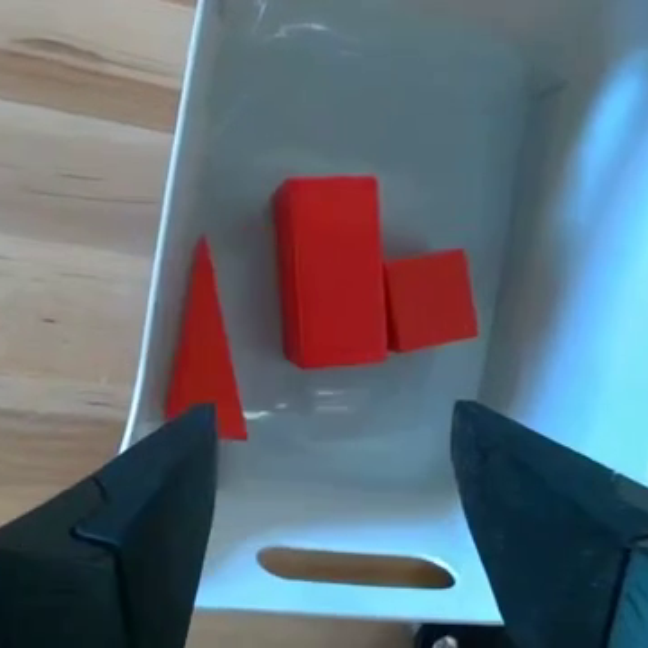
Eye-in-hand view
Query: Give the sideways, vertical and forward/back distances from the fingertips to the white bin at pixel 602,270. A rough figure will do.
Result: right by 0.09 m, up by 0.01 m, forward by 0.09 m
